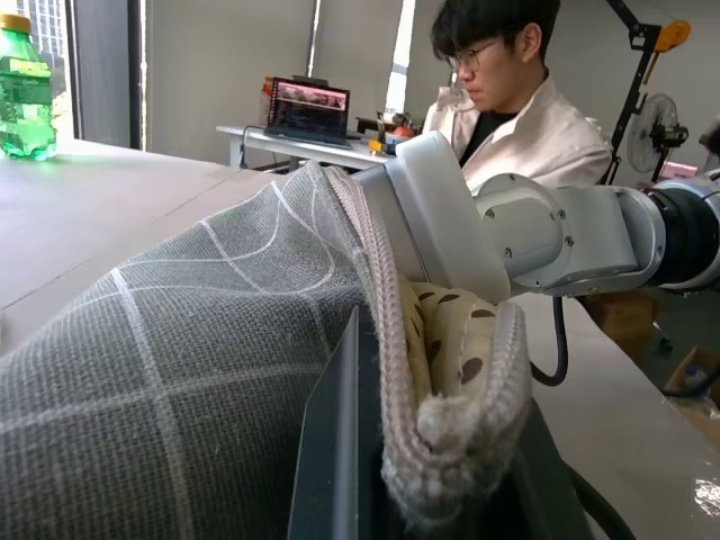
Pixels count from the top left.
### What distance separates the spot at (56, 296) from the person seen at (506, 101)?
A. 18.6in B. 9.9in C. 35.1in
C.

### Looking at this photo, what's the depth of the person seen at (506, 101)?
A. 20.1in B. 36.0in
B.

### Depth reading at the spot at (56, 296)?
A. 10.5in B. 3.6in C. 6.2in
A.

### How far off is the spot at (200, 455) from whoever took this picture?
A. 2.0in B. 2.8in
B.

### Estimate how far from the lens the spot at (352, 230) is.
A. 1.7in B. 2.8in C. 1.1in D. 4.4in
D.

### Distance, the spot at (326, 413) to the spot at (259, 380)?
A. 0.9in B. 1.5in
A.

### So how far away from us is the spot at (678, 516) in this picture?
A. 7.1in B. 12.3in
A.

